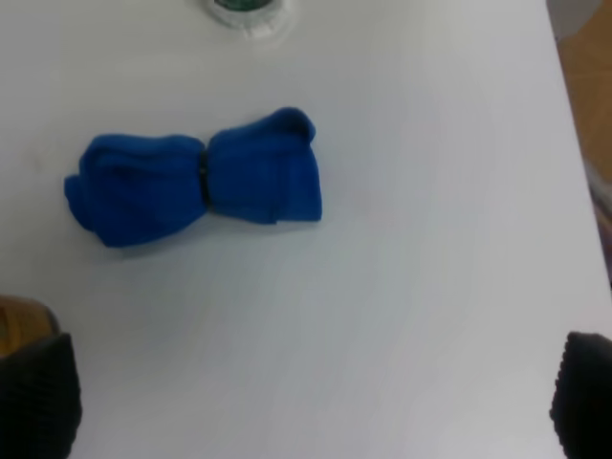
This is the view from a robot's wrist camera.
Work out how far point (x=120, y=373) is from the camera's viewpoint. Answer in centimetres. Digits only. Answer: 39.0
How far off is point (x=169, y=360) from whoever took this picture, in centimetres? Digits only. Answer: 39.3
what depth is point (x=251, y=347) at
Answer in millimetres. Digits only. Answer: 395
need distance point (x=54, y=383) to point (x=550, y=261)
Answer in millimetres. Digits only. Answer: 372
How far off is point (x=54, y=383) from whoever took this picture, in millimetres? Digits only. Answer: 109
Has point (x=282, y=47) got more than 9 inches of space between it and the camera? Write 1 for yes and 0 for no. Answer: 1
